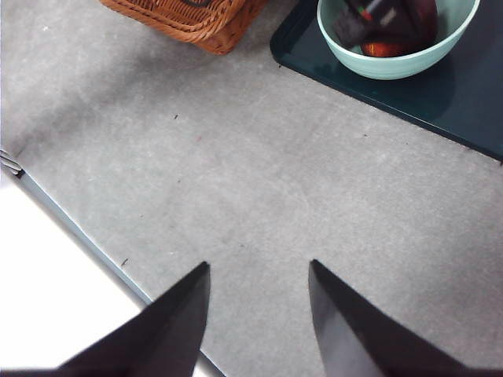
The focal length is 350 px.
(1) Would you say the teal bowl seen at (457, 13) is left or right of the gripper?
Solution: right
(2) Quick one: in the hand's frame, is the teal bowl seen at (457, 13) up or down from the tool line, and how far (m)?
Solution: up by 0.099 m
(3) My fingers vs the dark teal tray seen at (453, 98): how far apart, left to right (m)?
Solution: right by 0.161 m
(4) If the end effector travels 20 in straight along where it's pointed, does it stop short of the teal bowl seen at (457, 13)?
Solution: no
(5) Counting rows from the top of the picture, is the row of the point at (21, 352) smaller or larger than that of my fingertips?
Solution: larger
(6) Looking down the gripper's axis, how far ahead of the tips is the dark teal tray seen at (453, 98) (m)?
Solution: around 0.197 m
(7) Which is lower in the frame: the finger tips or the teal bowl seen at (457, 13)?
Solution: the finger tips
